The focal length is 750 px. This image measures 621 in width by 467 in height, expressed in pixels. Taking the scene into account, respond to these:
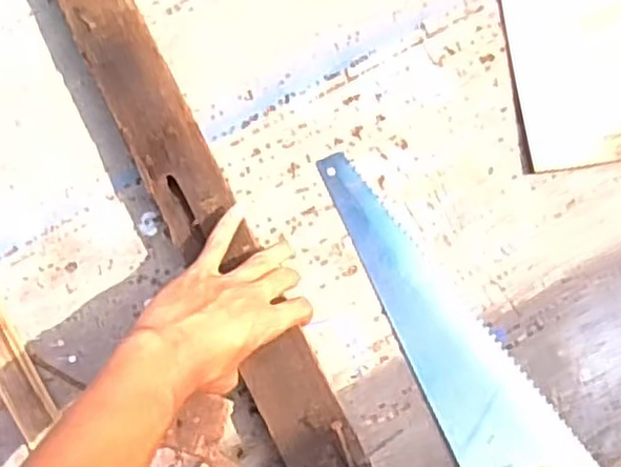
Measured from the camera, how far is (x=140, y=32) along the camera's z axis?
647mm

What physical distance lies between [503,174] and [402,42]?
0.150m

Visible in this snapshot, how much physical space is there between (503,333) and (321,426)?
181 mm

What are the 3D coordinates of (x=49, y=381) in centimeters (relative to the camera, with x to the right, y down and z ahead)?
(-21.5, 12.2, 59.6)

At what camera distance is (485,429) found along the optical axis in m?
0.609

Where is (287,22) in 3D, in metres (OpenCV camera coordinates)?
(-0.023, -0.188, 0.708)

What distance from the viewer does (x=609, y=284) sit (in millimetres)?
656

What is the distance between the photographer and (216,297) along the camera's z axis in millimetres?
517

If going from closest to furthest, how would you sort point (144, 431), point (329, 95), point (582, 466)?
1. point (144, 431)
2. point (582, 466)
3. point (329, 95)

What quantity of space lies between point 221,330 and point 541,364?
286 mm

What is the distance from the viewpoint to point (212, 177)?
0.612m

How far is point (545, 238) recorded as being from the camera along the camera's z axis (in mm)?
665

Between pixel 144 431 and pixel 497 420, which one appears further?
pixel 497 420

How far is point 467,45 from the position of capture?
2.335 ft

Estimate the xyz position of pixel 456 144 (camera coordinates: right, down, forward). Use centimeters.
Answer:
(12.7, -7.5, 68.6)

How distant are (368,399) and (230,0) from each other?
1.247 feet

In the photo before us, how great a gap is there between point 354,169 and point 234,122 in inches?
4.49

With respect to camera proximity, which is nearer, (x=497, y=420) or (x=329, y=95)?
(x=497, y=420)

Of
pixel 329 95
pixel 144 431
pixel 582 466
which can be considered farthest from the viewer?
pixel 329 95

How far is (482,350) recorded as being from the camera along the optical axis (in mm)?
628

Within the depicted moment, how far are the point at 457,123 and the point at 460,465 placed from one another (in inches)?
11.67

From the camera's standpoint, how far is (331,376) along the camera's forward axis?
0.617 m
